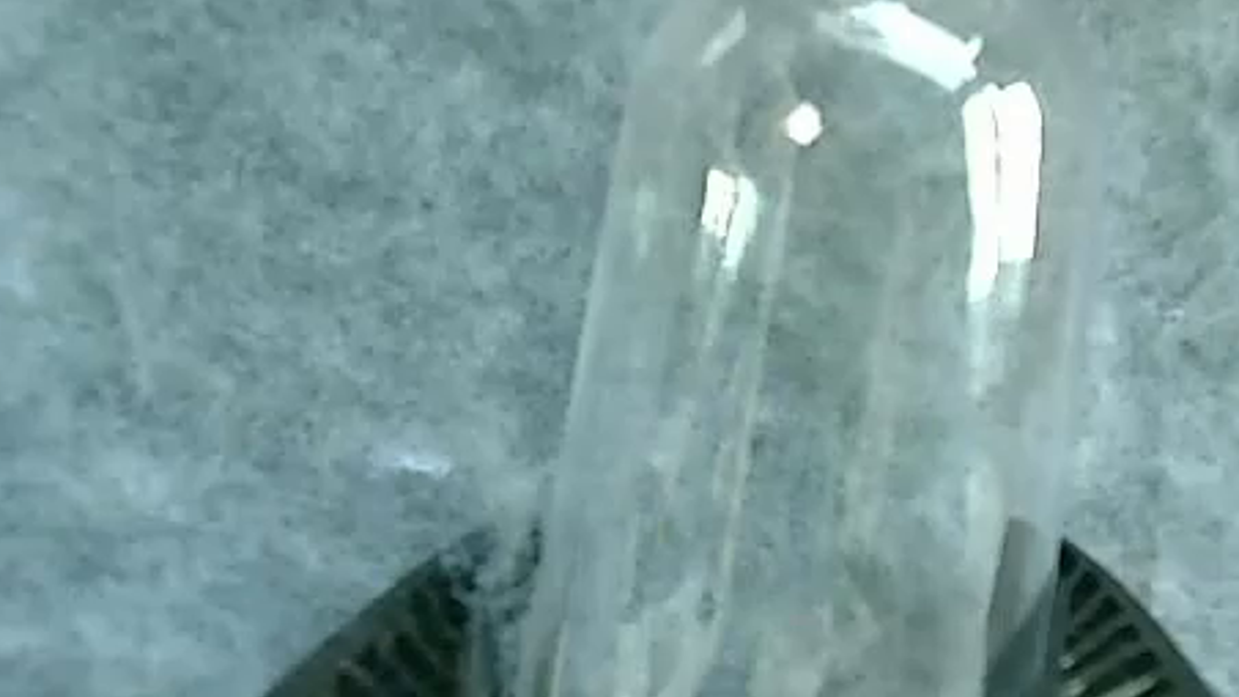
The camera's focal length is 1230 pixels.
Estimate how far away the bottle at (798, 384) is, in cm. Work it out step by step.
Real size ≈ 5.2 cm
Edges: (583, 342), (1065, 436)
Size in pixels = √((1065 - 583)² + (436 - 342)²) = 491 px
Distance from the camera = focal length × real size / size in pixels = 1230 × 5.2 / 491 = 13.0 cm
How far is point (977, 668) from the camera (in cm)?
13.2
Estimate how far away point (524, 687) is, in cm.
12.7
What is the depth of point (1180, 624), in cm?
13.3
